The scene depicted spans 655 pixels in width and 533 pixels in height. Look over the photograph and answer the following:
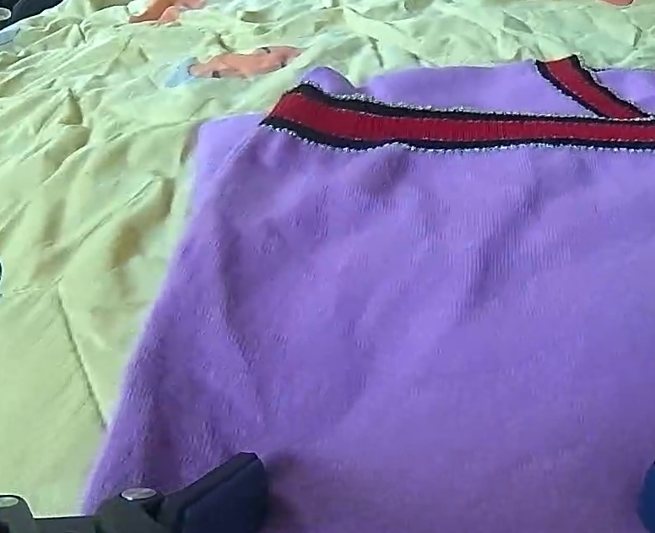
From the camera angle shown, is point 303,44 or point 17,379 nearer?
point 17,379

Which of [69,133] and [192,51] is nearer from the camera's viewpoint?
[69,133]

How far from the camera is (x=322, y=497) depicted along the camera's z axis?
0.143 m

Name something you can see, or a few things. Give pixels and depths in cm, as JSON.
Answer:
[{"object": "yellow bedspread", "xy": [0, 176], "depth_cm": 31.5}, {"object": "purple sweater", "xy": [549, 295], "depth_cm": 18.9}]

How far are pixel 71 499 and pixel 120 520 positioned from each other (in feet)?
0.275

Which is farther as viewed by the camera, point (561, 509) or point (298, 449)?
point (298, 449)

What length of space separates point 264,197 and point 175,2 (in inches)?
16.07

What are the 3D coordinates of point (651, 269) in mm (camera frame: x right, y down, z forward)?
(108, 0, 192)

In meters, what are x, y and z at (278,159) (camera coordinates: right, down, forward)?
(-0.020, -0.042, 0.249)

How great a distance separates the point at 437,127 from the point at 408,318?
0.364 ft

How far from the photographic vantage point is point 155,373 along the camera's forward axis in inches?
6.82

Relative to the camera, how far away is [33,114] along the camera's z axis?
14.55 inches

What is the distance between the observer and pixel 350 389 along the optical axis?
0.551 feet

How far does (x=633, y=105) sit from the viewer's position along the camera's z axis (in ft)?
0.958

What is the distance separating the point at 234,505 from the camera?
12.2 cm

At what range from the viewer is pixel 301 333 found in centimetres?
18.7

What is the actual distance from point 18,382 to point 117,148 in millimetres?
152

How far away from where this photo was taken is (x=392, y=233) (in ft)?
0.719
